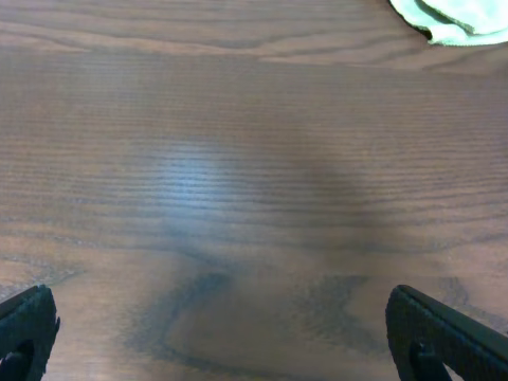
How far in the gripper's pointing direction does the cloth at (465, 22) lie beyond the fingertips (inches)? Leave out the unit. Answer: 10.8
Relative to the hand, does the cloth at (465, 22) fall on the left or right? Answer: right
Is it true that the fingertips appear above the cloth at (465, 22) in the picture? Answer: no
